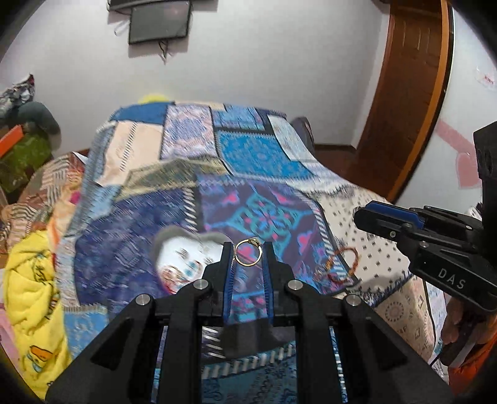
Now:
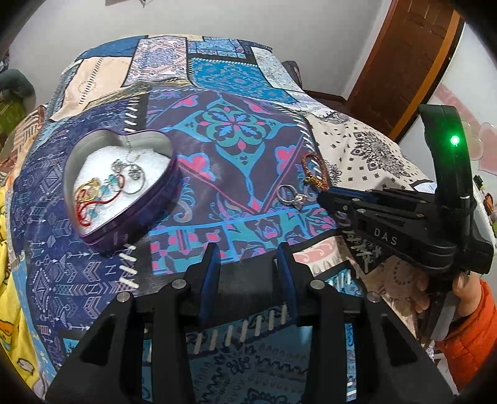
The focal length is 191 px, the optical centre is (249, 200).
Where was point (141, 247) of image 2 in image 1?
hidden
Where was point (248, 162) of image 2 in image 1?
[280, 248]
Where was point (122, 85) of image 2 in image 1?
[159, 158]
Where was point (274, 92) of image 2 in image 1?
[291, 166]
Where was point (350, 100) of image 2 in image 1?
[359, 148]
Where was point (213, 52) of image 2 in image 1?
[235, 124]
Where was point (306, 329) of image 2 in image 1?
hidden
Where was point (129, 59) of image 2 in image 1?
[161, 127]
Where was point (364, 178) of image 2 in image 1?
[364, 247]
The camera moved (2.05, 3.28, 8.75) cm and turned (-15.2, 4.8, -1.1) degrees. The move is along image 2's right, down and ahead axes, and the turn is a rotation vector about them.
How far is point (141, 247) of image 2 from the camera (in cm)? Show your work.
Same point in image 1: hidden, so can't triangulate
Depth by eye ≈ 11.7 cm
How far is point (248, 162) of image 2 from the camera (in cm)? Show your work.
Same point in image 1: (280, 248)
Lens distortion: small
With the camera's turn undone = (280, 248) rotated by (15.2, -4.8, 1.1) degrees = (263, 197)
Shift in y = 197 − 162 = 35 px
Pixels from centre = 197 − 200 = -3 px
Depth = (focal length × move down − pixels from centre × move ahead) ÷ shift = (191 × 3.28 − (-3) × 8.75) ÷ 35 = (626.48 − (-26.25)) ÷ 35 = 652.73 ÷ 35 = 18.6 cm
